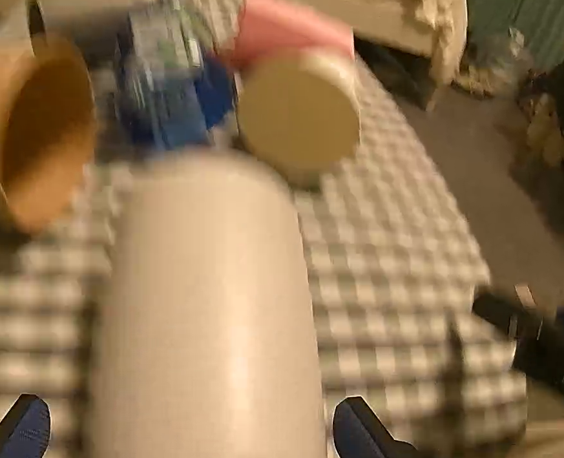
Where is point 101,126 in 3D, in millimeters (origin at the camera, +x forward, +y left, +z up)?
(230, 111, 69)

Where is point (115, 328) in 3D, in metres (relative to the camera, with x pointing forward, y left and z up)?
(0.102, 0.046, -0.027)

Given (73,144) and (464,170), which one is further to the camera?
(464,170)

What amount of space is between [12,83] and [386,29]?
144.5 centimetres

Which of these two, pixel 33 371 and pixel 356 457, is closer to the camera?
pixel 356 457

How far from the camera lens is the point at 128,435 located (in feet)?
0.266

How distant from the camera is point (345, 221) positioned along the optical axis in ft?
0.749

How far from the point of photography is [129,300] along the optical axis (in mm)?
105

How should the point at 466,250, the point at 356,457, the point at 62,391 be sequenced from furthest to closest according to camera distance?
the point at 466,250, the point at 62,391, the point at 356,457

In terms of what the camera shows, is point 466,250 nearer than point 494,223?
Yes

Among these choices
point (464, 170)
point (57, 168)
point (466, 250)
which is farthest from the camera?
point (464, 170)

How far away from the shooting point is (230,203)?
124 millimetres

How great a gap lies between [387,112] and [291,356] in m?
0.287

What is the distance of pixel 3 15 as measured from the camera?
36.85 inches

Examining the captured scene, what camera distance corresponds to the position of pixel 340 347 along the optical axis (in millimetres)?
174

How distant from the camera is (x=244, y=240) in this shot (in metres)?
0.118

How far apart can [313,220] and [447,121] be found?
1662 millimetres

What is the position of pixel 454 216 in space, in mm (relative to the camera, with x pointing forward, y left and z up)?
(267, -124, 13)

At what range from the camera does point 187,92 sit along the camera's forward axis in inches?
7.95

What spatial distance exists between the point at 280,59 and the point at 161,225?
5.20 inches

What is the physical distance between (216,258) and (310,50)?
0.251 m

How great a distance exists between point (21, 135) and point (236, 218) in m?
0.156

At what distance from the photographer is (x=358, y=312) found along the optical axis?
190 mm
